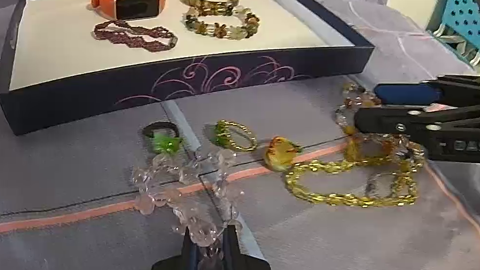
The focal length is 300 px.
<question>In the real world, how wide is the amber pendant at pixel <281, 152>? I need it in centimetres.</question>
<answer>1.9 cm.</answer>
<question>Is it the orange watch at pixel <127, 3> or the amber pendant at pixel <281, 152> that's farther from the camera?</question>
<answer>The orange watch.</answer>
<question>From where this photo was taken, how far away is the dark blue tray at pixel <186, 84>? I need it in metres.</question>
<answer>0.183 m.</answer>
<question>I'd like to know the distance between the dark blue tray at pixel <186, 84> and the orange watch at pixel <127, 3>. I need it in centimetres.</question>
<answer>12.0 cm.</answer>
